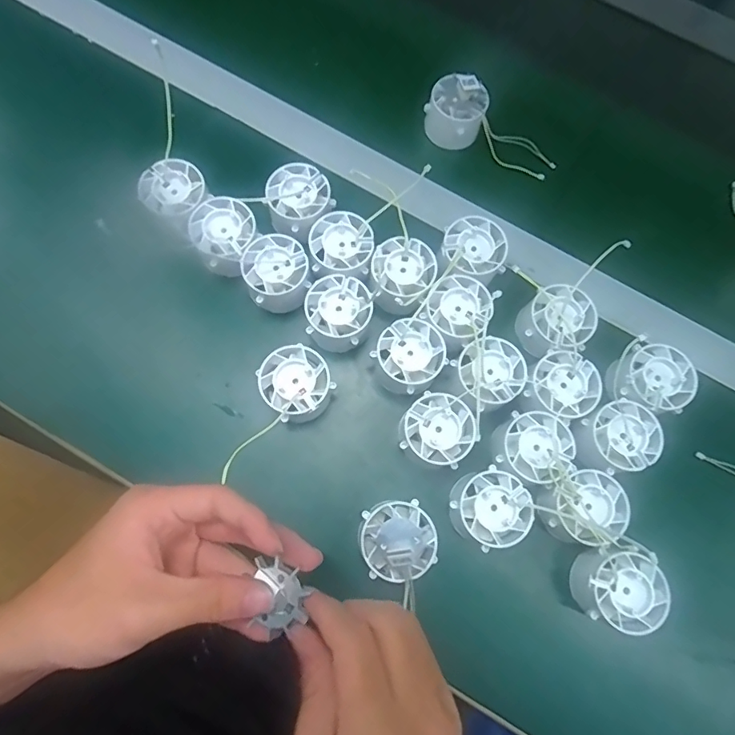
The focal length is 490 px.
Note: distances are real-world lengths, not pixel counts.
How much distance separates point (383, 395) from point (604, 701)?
0.270m

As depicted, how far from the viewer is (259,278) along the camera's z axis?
364 mm

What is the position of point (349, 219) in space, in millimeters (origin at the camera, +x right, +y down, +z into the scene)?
(-14, -113, 375)

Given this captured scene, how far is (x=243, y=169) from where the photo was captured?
445 millimetres

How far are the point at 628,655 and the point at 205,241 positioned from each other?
43.5 cm

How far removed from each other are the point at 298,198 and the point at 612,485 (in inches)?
12.19

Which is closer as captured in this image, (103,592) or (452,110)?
(103,592)

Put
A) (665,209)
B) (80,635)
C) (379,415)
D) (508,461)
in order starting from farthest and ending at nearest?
1. (665,209)
2. (379,415)
3. (508,461)
4. (80,635)

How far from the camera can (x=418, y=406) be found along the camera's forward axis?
344 millimetres

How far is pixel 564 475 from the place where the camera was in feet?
1.100

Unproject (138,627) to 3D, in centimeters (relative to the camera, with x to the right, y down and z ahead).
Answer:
(-10.5, 11.9, 22.4)

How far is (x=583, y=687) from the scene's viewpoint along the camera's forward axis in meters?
0.360

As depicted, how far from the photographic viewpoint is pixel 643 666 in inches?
13.84

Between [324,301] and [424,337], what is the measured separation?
78 millimetres

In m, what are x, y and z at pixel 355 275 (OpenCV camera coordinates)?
(-0.009, -0.069, 0.367)

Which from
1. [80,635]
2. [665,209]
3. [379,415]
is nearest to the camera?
[80,635]

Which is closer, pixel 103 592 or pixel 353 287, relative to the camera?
pixel 103 592

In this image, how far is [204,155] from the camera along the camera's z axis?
43.0cm

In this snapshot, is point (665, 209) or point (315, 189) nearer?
point (315, 189)

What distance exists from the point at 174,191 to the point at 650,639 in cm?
48.8

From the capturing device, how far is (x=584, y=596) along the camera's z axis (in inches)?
12.97

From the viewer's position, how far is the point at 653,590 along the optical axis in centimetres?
32.0

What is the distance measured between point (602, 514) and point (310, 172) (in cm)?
32.9
